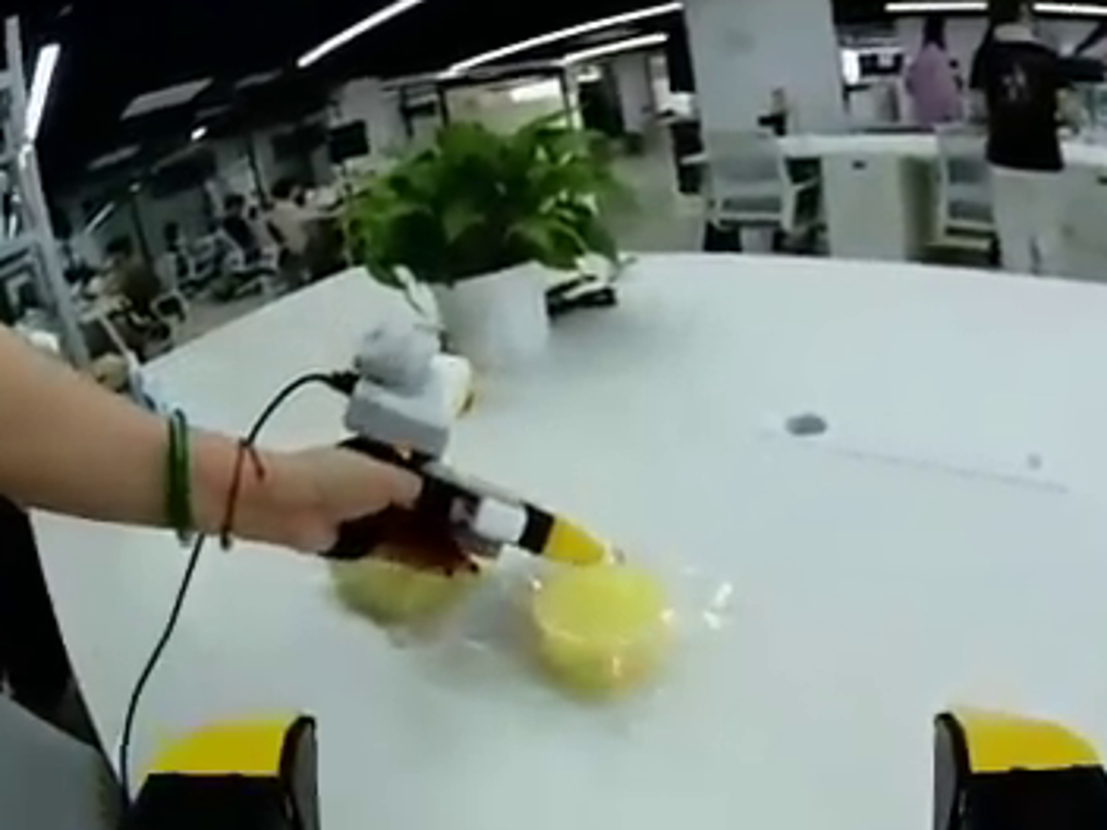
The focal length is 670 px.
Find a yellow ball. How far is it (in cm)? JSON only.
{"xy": [602, 617], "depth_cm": 36.5}
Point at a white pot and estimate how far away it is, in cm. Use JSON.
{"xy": [498, 315], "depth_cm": 82.4}
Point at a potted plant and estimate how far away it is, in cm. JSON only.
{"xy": [482, 209], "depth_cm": 75.6}
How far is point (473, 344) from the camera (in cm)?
83.7
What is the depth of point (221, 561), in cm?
54.5
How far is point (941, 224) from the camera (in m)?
2.809
